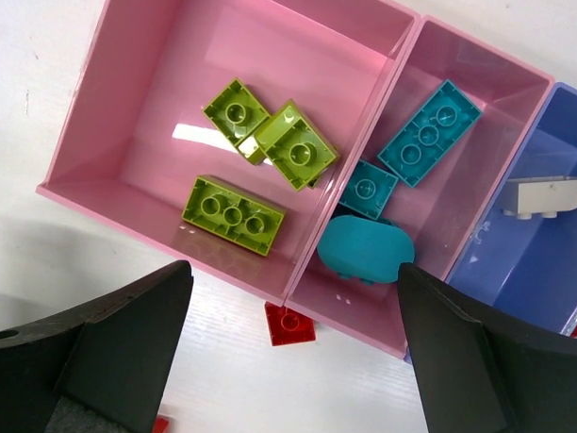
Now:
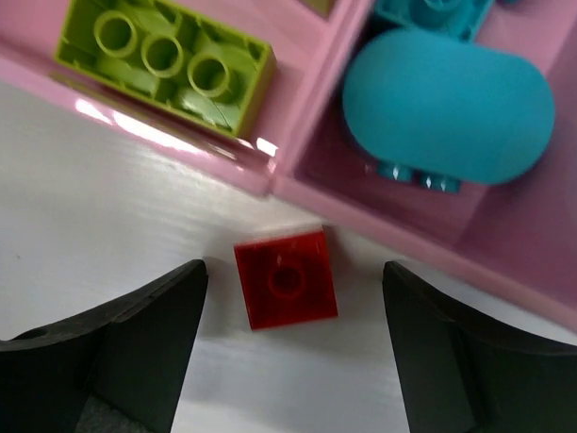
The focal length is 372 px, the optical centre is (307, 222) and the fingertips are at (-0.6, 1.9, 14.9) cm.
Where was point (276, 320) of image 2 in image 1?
[285, 341]
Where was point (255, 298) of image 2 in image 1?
[274, 330]
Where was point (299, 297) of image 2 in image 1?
[296, 331]
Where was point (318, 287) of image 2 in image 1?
[305, 326]
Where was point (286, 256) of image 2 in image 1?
[290, 311]
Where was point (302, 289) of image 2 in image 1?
[297, 327]
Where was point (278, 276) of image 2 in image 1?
[286, 320]
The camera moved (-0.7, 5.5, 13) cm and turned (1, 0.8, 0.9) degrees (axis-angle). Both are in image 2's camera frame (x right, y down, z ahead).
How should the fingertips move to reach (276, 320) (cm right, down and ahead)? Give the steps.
Same point in image 1: (285, 341)
Lens distortion: small
Corrected for the turn = (285, 341) rotated by (-1, -0.8, -0.9) degrees = (282, 349)
Disparity in y = 349 - 320 = 29 px
Pixels from centre = 349 - 222 = 127 px
Depth = (focal length · move down - pixels from centre · move ahead) / disparity = (372 · 5.5 - 127 · 13) / 29 = (2046 - 1651) / 29 = 395 / 29 = 13.6 cm
Right of the camera = (x - centre x) · depth / focal length = (276 - 307) · 13.6 / 372 = -1.1 cm
Down from the camera = (y - centre y) · depth / focal length = (320 - 222) · 13.6 / 372 = 3.6 cm
From the fingertips = (right, down, depth) - fingertips = (-1.1, 3.6, 13.6) - (-0.6, 1.9, 14.9) = (-0.5, 1.7, -1.3) cm
Between the fingers? yes
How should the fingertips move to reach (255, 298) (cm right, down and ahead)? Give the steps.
Same point in image 1: (274, 330)
Lens distortion: small
Corrected for the turn = (274, 330) rotated by (-1, -0.8, -0.9) degrees = (270, 338)
Disparity in y = 338 - 298 = 40 px
Pixels from centre = 338 - 222 = 116 px
Depth = (focal length · move down - pixels from centre · move ahead) / disparity = (372 · 5.5 - 116 · 13) / 40 = (2046 - 1508) / 40 = 538 / 40 = 13.4 cm
Right of the camera = (x - centre x) · depth / focal length = (255 - 307) · 13.4 / 372 = -1.9 cm
Down from the camera = (y - centre y) · depth / focal length = (298 - 222) · 13.4 / 372 = 2.7 cm
From the fingertips = (right, down, depth) - fingertips = (-1.9, 2.7, 13.4) - (-0.6, 1.9, 14.9) = (-1.3, 0.8, -1.5) cm
Between the fingers? yes
